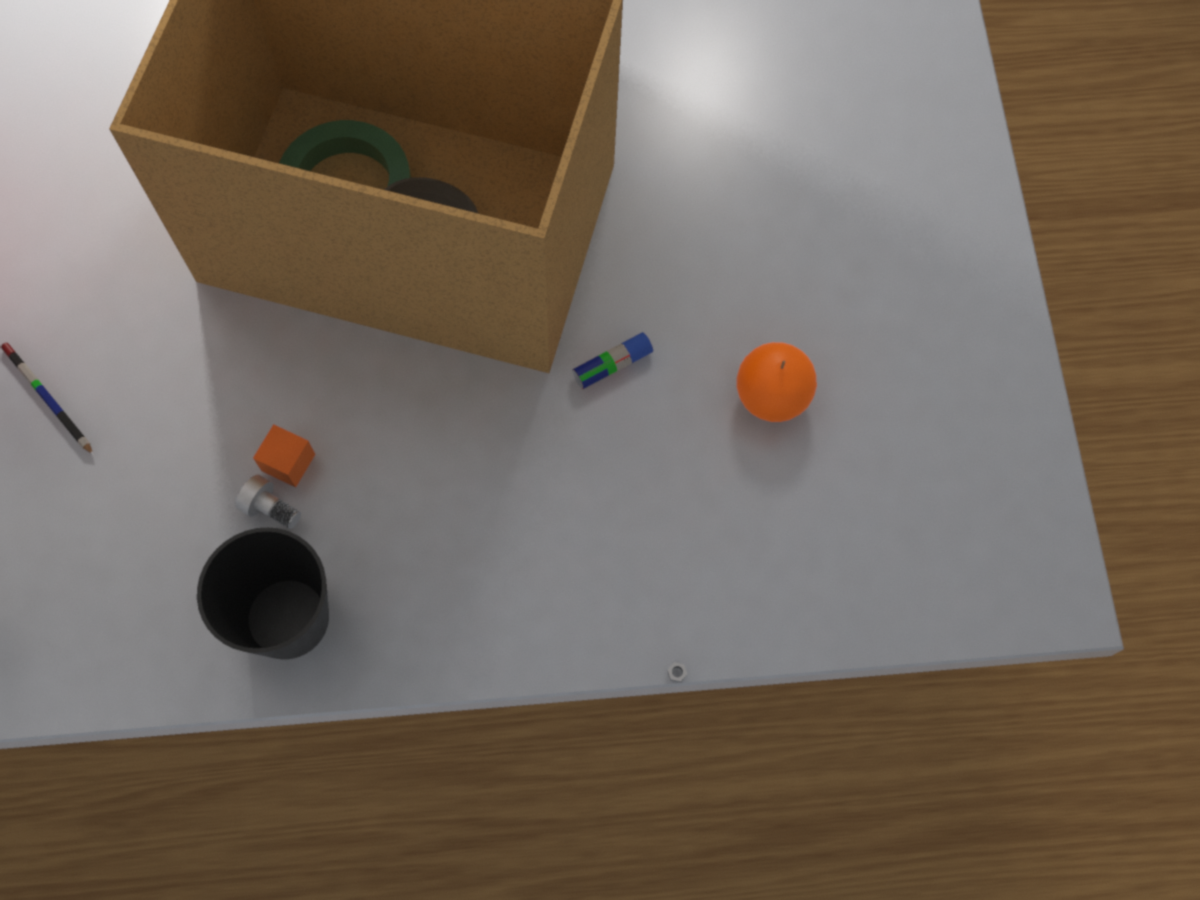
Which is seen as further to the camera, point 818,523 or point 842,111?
point 842,111

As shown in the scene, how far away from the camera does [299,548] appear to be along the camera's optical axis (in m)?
0.94

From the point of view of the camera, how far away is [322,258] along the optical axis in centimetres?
98.7

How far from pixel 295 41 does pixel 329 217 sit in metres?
0.24

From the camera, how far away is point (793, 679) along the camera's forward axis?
39.65 inches

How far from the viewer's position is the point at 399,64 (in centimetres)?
107.7

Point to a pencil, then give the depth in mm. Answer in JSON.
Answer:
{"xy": [47, 397], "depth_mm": 1051}

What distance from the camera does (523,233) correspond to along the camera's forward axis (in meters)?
0.87

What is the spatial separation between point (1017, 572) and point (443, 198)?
21.44 inches

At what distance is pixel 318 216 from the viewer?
3.035 ft

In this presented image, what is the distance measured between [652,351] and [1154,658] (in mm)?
914

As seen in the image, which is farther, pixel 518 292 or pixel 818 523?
pixel 818 523

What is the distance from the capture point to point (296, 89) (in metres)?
1.15

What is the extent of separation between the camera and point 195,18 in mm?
959

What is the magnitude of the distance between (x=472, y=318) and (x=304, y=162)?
226mm

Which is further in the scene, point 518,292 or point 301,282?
point 301,282

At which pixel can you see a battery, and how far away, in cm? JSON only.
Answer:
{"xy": [612, 360], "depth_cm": 105.9}

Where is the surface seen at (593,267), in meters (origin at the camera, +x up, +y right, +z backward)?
(0.151, -0.005, -1.107)

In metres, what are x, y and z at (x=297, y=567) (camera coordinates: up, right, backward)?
(-0.086, -0.221, -0.980)
